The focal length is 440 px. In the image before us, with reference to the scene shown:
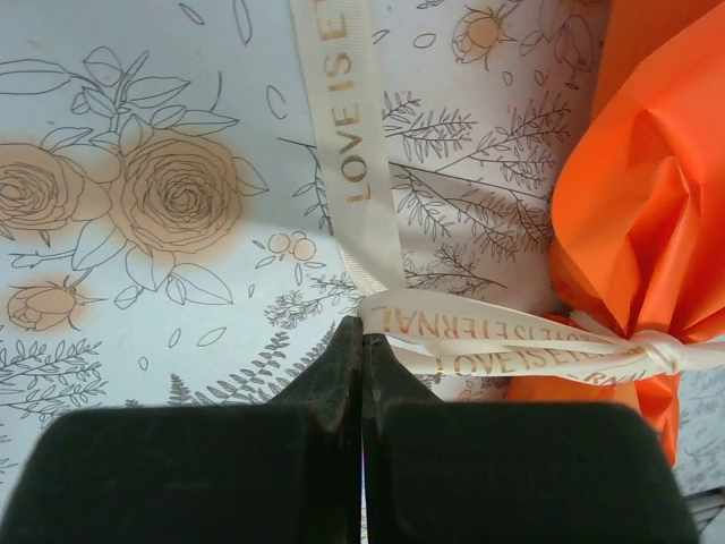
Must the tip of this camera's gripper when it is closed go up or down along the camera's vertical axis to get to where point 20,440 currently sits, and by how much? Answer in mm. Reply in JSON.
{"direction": "down", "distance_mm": 43}

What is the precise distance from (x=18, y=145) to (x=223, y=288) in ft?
0.244

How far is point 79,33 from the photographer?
115 mm

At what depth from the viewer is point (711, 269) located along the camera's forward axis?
19.5 cm

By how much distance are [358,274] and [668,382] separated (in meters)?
0.186

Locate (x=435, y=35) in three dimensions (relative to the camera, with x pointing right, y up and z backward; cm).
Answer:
(2.6, 8.1, -15.1)

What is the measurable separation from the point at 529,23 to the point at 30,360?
0.214 meters

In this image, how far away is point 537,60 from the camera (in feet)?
0.560

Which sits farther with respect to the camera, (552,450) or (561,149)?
(561,149)

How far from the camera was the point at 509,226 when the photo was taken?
0.679 ft

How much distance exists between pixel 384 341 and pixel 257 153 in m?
0.076

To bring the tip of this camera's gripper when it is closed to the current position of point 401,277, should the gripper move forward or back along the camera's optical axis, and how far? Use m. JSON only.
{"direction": "forward", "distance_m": 0.046}

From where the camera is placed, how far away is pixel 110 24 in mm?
116

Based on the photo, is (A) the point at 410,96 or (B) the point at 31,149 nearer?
(B) the point at 31,149

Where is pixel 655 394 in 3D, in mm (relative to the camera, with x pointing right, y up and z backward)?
(162, -67, -240)

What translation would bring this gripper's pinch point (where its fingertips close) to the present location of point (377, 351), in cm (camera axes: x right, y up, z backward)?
(0.4, -0.1, 3.8)

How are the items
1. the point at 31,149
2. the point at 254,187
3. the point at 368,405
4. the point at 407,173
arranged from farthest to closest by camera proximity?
the point at 407,173 → the point at 254,187 → the point at 31,149 → the point at 368,405

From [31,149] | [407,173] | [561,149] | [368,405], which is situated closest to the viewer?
[368,405]

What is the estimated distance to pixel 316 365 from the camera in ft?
0.336

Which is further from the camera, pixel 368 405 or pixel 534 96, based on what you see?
pixel 534 96

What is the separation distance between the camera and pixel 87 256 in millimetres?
142

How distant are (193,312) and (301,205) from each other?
0.187 ft

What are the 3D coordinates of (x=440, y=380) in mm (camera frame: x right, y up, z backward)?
(45, -59, -242)

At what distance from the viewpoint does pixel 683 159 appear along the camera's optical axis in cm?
17.3

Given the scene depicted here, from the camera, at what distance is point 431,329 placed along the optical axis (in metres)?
0.156

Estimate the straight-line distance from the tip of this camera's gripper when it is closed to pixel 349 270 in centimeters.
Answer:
4.0

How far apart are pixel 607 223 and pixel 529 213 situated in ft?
0.126
